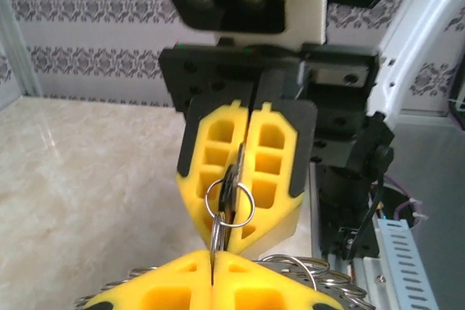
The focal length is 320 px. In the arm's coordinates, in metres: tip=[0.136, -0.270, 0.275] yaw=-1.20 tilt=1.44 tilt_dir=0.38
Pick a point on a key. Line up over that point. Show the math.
Key: pixel (228, 189)
Going straight down, the gripper lands: below the image
Error right in the image ≈ 0.006 m
Error up in the image ≈ 0.035 m
Image right, in the arm's axes = (cos(yaw), sin(yaw)) = (cos(-1.20), sin(-1.20)) = (0.362, -0.932)
Image up, in the arm's axes = (-sin(yaw), cos(yaw)) = (0.932, 0.362)
Move = error right × image right + error up × image up = 0.006 × (0.362, -0.932) + 0.035 × (0.932, 0.362) = (0.035, 0.007) m
Target = tip + move = (0.136, -0.270) + (0.035, 0.007) = (0.171, -0.263) m
Distance to move = √(0.035² + 0.007²) = 0.036 m
Already lined up (within 0.02 m)? 0.036 ≥ 0.02, so no
